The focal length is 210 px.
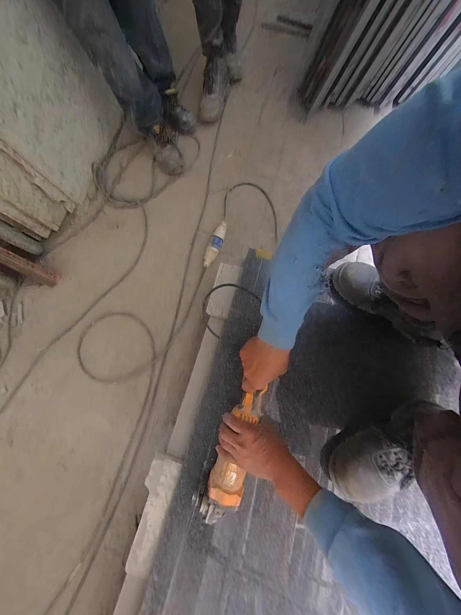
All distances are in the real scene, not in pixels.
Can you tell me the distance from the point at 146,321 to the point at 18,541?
0.721 metres

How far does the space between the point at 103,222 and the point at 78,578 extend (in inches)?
47.68

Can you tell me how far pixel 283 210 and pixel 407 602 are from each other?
3.490ft

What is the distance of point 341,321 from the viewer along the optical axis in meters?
0.562

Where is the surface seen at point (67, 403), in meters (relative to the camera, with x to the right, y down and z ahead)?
(-0.572, 0.336, 0.728)

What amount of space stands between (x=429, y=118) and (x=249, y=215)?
74.5 centimetres

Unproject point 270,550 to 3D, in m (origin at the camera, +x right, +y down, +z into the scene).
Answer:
(0.090, 0.544, 0.464)

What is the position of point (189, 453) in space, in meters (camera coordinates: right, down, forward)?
(-0.100, 0.358, 0.511)

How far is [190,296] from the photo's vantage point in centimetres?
79.5

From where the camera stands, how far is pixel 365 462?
434 mm

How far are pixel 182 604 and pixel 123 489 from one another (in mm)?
322

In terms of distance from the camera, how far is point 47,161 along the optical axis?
774 mm

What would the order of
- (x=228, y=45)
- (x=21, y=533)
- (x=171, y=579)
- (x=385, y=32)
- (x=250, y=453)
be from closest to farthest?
(x=250, y=453) < (x=171, y=579) < (x=21, y=533) < (x=385, y=32) < (x=228, y=45)

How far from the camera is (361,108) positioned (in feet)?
3.504

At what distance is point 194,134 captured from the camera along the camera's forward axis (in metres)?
0.966

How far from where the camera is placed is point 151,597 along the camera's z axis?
1.463 feet

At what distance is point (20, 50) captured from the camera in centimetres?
65.1

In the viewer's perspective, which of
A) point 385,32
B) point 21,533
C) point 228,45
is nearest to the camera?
point 21,533

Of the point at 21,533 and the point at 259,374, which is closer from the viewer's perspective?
the point at 259,374

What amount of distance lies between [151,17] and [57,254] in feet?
3.197

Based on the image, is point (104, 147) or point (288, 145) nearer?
point (104, 147)

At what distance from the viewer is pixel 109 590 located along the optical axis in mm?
612

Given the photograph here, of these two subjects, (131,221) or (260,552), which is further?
(131,221)
